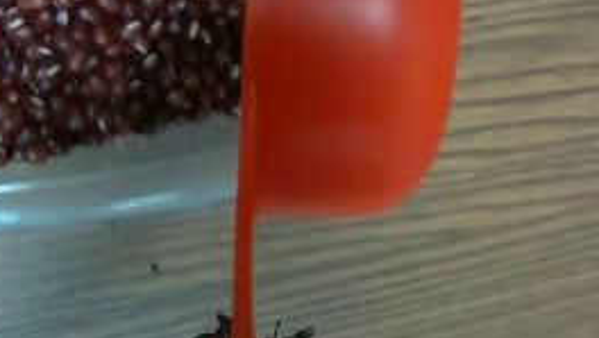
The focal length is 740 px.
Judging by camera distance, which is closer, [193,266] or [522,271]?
[193,266]

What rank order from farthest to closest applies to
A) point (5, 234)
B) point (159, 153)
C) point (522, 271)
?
point (522, 271), point (5, 234), point (159, 153)

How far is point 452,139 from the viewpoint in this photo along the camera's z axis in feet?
0.949

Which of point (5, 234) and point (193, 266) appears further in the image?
point (193, 266)

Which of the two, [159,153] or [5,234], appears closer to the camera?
[159,153]

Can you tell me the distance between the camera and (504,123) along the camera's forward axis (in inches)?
11.58

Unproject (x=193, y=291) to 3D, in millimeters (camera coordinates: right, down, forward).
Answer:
(-39, 44, 273)

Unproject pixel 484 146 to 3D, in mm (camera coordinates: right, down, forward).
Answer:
(73, -10, 294)

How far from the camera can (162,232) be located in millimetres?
266

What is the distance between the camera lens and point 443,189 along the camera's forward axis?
0.960 feet

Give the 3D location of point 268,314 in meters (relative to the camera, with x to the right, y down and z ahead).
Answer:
(-0.012, 0.054, 0.284)

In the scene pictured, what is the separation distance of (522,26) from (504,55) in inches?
0.54

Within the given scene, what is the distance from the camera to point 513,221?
30.5cm

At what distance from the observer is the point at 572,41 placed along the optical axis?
29.5cm

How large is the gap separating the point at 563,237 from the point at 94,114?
202mm

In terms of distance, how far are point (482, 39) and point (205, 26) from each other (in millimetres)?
116

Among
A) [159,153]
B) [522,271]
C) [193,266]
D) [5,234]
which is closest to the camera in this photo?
[159,153]

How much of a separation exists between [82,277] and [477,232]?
0.503ft

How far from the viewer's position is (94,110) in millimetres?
211

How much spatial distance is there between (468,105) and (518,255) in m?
0.067

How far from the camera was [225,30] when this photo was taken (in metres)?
0.228

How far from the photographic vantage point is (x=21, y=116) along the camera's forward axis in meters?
0.200
